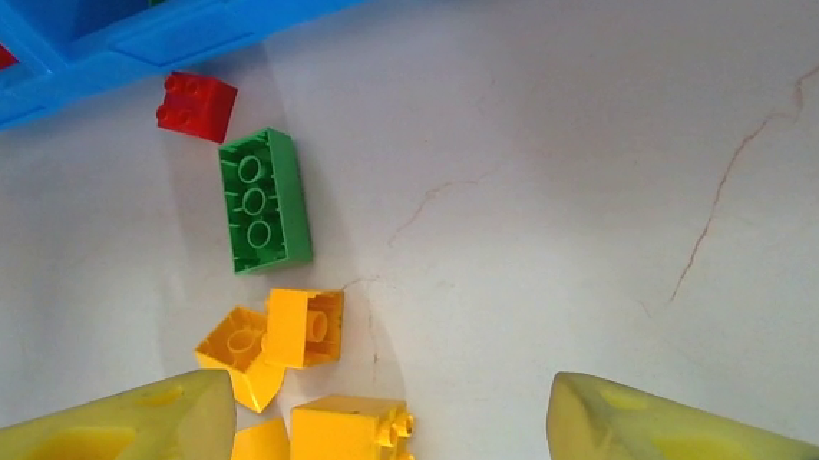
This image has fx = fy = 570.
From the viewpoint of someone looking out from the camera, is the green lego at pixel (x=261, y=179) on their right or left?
left

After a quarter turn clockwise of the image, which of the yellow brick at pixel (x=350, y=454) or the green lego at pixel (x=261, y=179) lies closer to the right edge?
the green lego

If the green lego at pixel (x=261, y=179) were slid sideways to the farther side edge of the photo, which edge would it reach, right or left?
right

